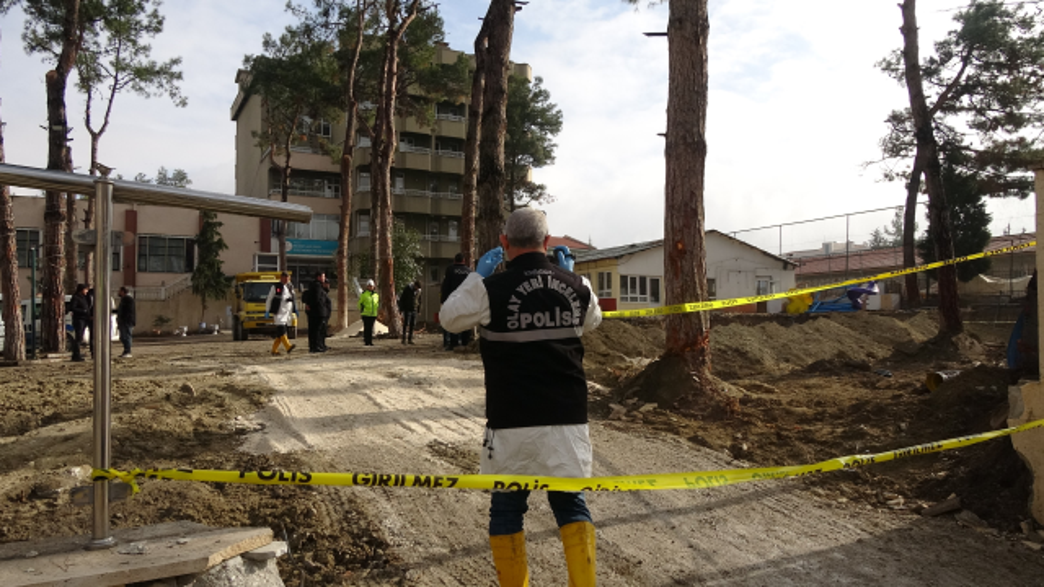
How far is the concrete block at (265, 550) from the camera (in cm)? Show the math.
Edges: (243, 556), (288, 545)
Real size ≈ 20.2 cm
Size in the image = sqrt((288 - 243)^2 + (556 - 545)^2) = 46 px
Focal length ≈ 710 px
Distance = focal length * real size / size in the image = 710 * 20.2 / 46 = 311.8 cm
